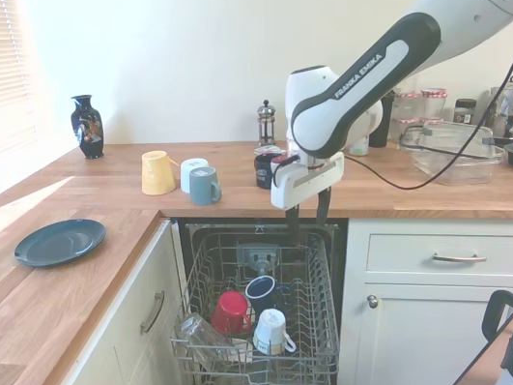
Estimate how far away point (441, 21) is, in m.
0.480
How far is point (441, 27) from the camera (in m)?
0.480
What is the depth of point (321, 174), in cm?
79.7
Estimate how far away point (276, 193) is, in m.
0.746
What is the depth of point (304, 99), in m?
0.699
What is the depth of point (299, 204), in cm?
78.3
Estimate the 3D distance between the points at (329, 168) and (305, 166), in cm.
8.8
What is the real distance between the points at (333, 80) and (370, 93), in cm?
15.1
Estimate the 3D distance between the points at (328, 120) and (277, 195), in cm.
20.8
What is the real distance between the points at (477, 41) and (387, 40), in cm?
11.2
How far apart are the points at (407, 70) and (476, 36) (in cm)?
8.9
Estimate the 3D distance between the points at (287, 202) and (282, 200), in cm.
1.2
